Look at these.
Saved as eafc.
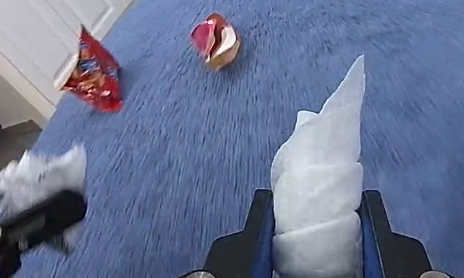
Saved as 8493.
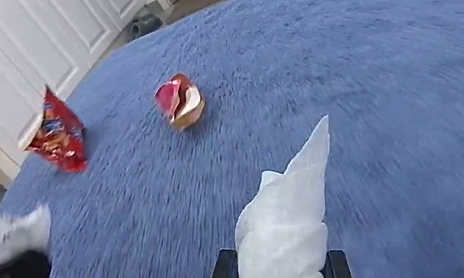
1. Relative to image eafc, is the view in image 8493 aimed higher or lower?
higher
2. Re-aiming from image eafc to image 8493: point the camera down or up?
up
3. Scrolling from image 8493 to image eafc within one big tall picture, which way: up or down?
down
